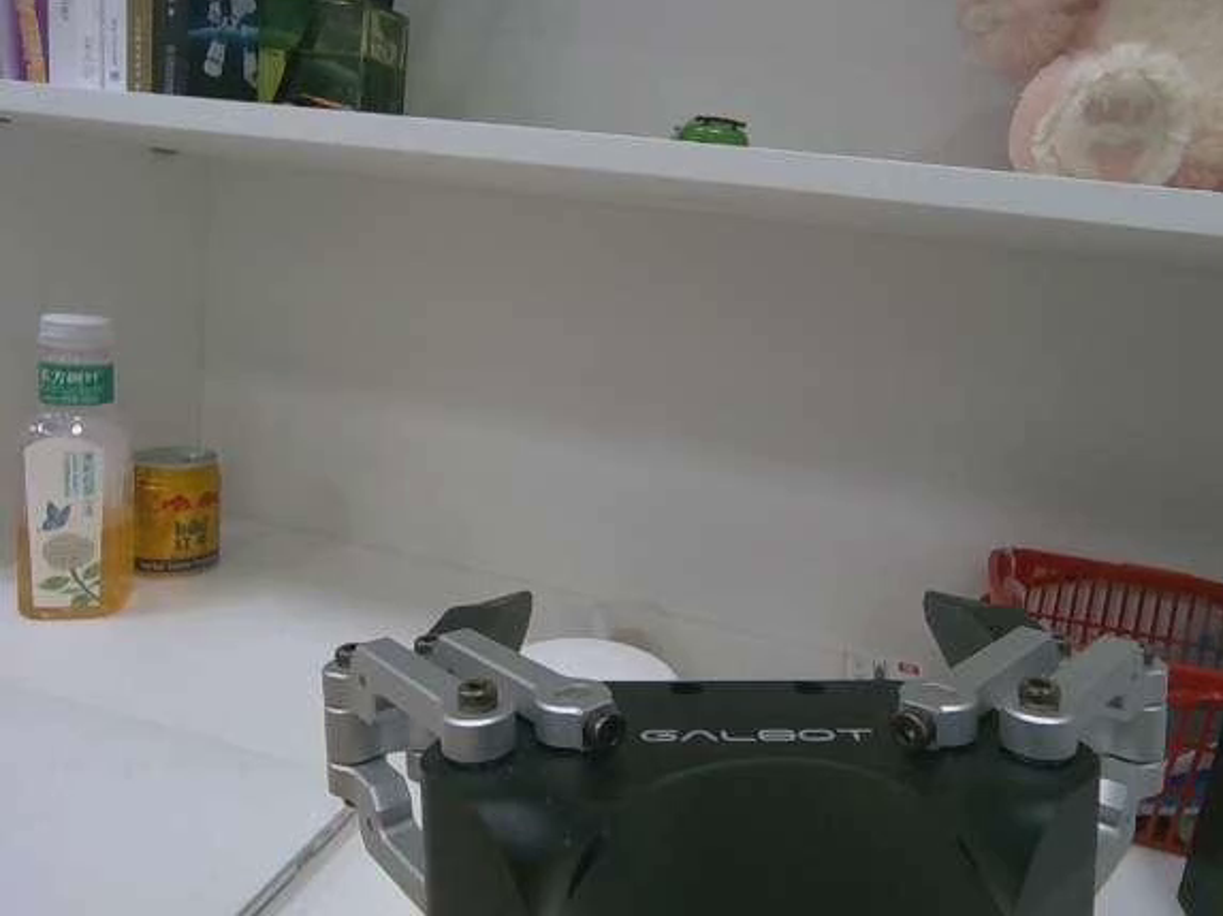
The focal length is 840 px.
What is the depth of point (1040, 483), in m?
0.612
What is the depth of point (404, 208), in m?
0.711
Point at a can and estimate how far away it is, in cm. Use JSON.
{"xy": [178, 511], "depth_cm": 63.9}
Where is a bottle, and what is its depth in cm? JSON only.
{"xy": [69, 470], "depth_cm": 54.9}
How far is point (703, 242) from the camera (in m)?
0.650
